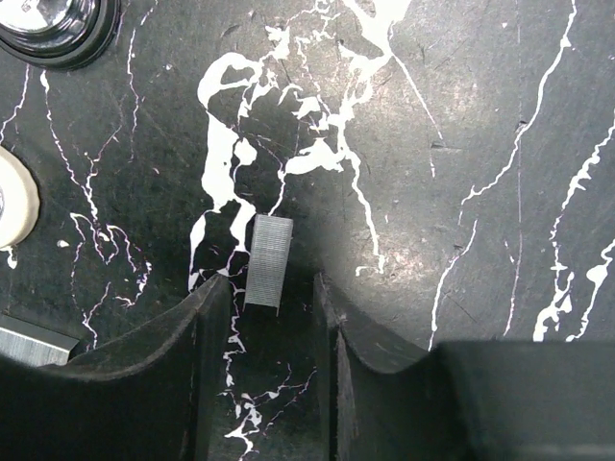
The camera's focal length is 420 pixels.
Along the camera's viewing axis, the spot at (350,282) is 153mm out.
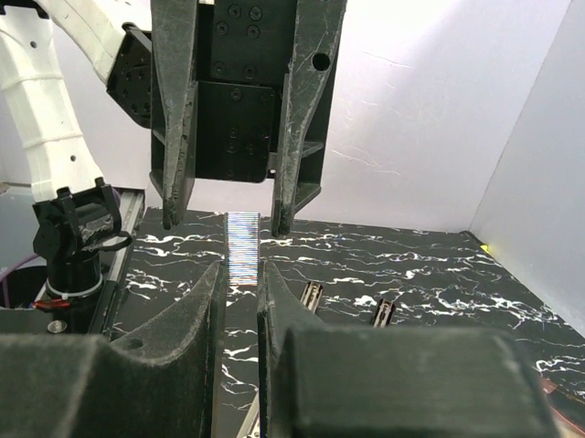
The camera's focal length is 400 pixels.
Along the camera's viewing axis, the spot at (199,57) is 185mm out.
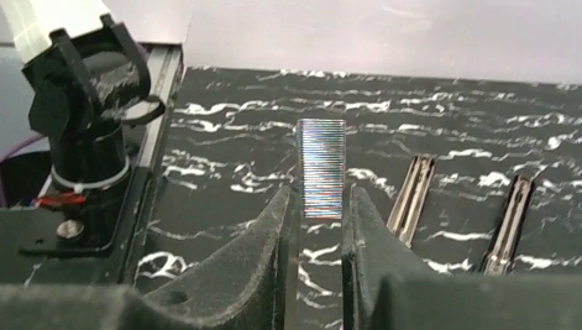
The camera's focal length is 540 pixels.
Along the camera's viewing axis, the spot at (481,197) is 545mm out.
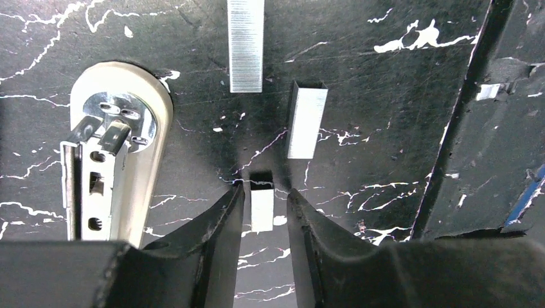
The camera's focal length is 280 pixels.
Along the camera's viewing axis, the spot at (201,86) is 114mm out.
